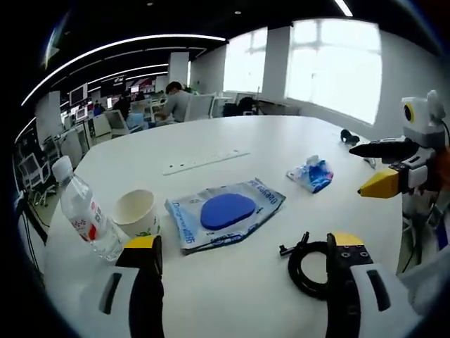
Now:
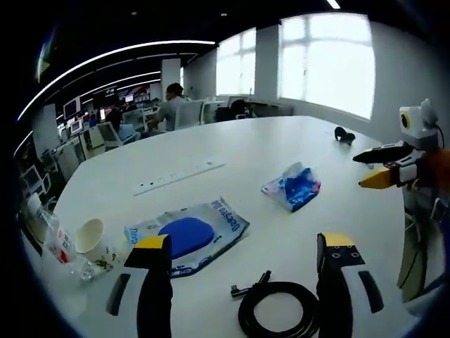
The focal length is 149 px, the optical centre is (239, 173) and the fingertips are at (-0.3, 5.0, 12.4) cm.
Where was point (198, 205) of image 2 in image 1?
[236, 183]
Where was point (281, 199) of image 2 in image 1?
[304, 183]
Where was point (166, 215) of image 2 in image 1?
[208, 191]
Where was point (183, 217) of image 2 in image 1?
[225, 193]
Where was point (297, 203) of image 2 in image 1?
[317, 187]
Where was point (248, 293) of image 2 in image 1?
[293, 251]
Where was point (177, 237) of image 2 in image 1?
[223, 209]
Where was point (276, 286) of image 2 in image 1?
[314, 246]
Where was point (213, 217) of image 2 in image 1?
[252, 193]
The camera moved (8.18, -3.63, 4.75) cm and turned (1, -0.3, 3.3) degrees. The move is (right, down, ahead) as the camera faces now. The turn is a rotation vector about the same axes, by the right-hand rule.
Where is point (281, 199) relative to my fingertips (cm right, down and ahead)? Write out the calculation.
In image 1: (304, 183)
Lens distortion: too large to triangulate
Estimated depth ≈ 31.1 cm
Right of the camera ≈ 9.0 cm
Down from the camera ≈ 5.6 cm
From the fingertips = (right, down, depth) − fingertips = (9.0, 5.6, 31.1) − (-0.3, 5.0, 12.4) = (9.3, 0.6, 18.7) cm
Between the fingers? no
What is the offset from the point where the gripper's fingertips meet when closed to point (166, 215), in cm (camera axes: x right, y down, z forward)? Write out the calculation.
In image 1: (208, 191)
Lens distortion: too large to triangulate
Estimated depth ≈ 26.3 cm
Right of the camera ≈ -14.4 cm
Down from the camera ≈ 8.3 cm
From the fingertips = (right, down, depth) − fingertips = (-14.4, 8.3, 26.3) − (-0.3, 5.0, 12.4) = (-14.1, 3.3, 13.9) cm
Between the fingers? no
